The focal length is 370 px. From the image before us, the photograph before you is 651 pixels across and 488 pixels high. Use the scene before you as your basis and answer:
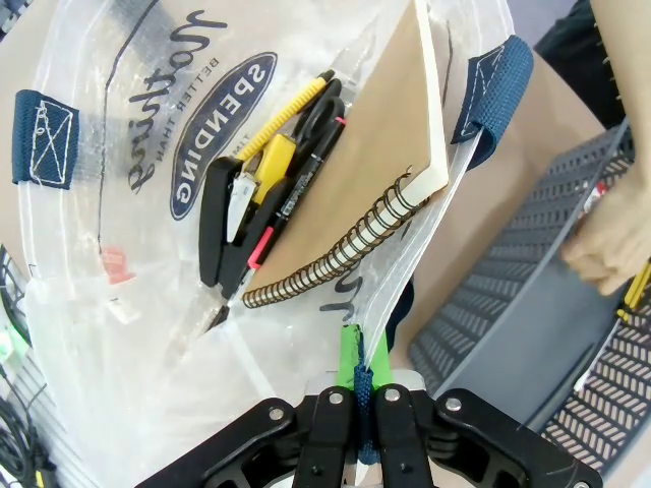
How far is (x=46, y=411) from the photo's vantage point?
479 millimetres

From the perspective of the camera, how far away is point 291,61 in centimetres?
31.6

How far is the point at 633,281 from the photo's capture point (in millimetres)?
347

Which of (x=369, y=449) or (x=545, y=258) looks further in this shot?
(x=545, y=258)

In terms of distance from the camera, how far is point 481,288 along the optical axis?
0.988 ft

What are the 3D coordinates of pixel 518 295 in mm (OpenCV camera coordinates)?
(138, 31, 239)

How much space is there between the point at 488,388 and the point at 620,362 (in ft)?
0.609

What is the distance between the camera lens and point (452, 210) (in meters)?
0.351

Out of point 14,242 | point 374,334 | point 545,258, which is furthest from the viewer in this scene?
point 14,242

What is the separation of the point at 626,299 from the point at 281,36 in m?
0.500

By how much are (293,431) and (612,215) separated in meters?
0.288

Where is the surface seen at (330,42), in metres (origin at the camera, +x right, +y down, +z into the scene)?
(0.004, -0.201, 0.313)

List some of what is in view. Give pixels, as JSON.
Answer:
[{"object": "black stapler", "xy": [216, 219]}, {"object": "tan spiral notebook", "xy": [376, 174]}, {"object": "dark grey mesh basket", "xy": [529, 305]}]

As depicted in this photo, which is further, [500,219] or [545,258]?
[500,219]

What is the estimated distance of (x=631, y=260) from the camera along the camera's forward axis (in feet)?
0.768

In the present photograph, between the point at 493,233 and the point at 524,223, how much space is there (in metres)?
0.043

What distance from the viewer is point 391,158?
0.149 metres

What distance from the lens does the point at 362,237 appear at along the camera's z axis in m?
0.148
